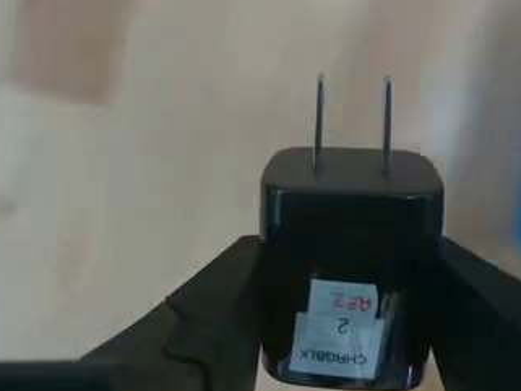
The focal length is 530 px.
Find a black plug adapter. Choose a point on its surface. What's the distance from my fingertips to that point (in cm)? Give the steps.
Where the fingertips would meet: at (342, 255), depth ≈ 10.9 cm
Black plug adapter: at (349, 197), depth ≈ 8.7 cm
Ahead = object depth − fingertip depth = 8.7 − 10.9 = -2.2 cm
Right of the fingertips ≈ -0.1 cm
Down from the fingertips ≈ -1.3 cm
Straight-line distance = √(ahead² + right² + down²) = √((-2.2)² + (-0.1)² + (-1.3)²) = 2.6 cm
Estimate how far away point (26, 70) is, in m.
0.212
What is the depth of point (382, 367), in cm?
9.3
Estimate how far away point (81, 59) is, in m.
0.211
